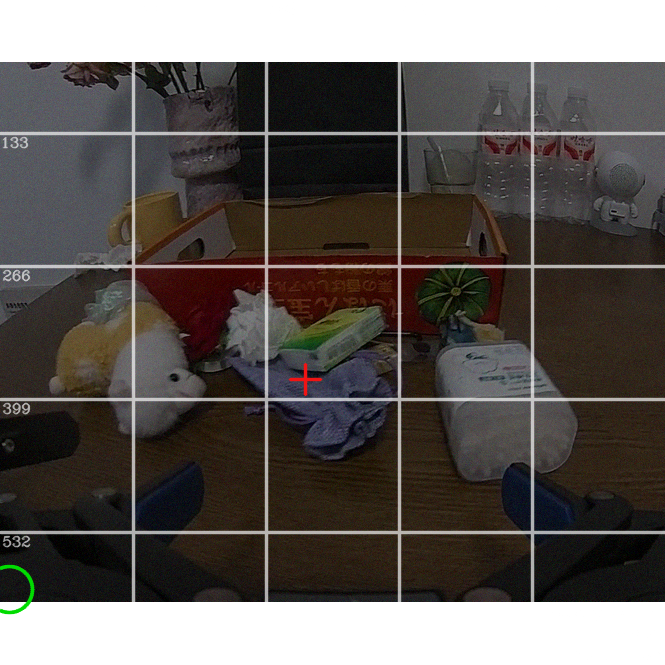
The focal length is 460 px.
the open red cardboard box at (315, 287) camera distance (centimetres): 37.2
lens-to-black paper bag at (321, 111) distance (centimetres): 62.5
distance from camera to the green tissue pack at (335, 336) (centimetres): 30.7
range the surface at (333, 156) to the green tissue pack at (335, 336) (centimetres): 43.5
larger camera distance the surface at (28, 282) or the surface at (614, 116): surface at (28, 282)
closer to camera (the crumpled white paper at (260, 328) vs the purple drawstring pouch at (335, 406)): purple drawstring pouch
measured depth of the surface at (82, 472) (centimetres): 26.1
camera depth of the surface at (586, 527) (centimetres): 6.9
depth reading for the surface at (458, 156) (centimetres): 66.3
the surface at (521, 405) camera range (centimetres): 21.9
